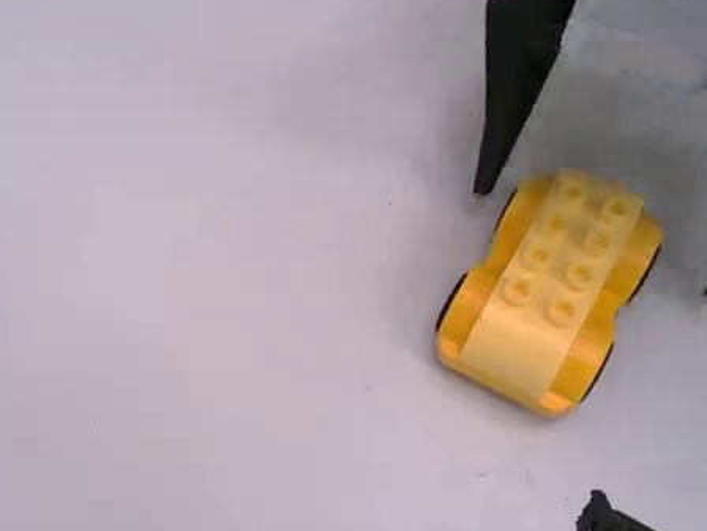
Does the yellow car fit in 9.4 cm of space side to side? Yes
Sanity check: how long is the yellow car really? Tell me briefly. around 9 cm
